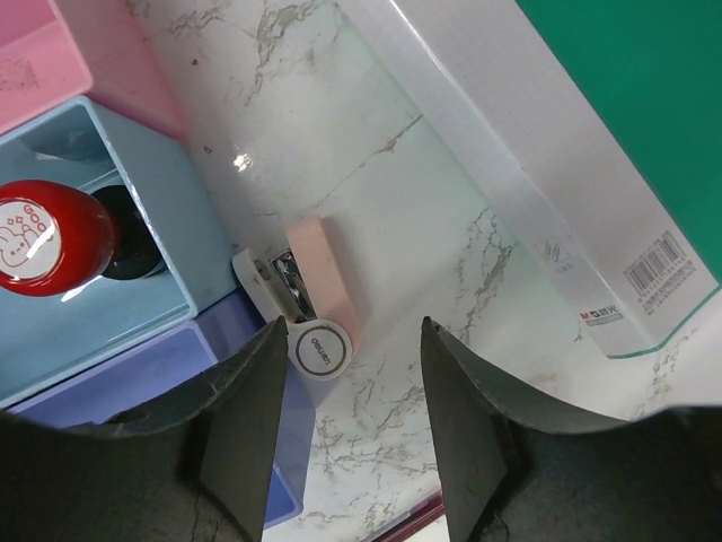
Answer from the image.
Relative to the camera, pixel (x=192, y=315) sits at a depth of 13.6 centimetres.
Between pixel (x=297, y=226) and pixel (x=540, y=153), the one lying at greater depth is pixel (x=297, y=226).
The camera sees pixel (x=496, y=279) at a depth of 20.7 centimetres.
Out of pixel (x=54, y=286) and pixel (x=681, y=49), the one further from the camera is pixel (x=681, y=49).
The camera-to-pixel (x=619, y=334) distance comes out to 16.9 centimetres.
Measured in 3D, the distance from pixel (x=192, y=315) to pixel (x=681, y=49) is 19.3 centimetres.
